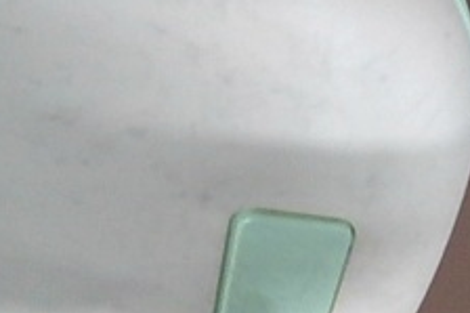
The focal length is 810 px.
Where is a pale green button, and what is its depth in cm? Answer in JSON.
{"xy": [286, 280], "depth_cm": 17.5}
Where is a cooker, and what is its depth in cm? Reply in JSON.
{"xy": [36, 91], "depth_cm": 14.6}
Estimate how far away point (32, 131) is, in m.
0.150
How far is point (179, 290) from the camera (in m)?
0.176
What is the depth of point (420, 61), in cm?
15.4
